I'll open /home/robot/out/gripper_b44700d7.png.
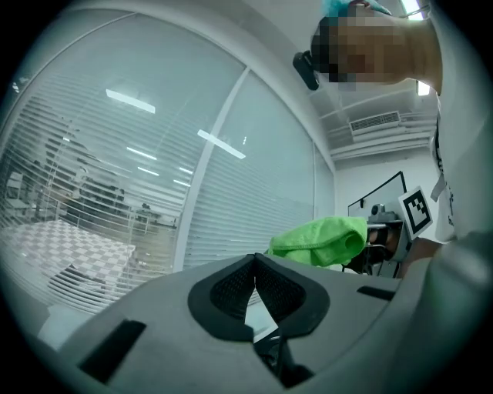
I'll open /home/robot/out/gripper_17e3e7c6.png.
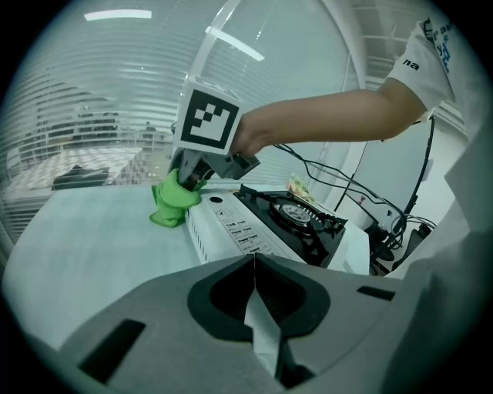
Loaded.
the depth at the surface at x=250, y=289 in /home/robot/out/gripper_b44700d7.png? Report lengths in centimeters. It's about 9.3 centimeters away.
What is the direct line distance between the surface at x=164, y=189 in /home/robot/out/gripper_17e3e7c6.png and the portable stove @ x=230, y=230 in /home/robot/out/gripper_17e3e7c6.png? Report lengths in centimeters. Straight line: 11.8 centimeters.
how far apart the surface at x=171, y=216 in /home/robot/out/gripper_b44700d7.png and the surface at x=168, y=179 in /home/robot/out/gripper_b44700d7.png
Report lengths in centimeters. Best guess: 12.5 centimeters.
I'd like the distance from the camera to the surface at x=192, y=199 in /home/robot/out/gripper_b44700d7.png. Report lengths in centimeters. It's 38.3 centimeters away.
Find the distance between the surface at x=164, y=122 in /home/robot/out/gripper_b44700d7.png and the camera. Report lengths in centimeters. Its depth is about 32.6 centimeters.
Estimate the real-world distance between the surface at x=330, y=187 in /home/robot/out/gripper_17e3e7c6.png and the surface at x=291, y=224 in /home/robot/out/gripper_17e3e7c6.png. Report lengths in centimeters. Just about 194.7 centimeters.
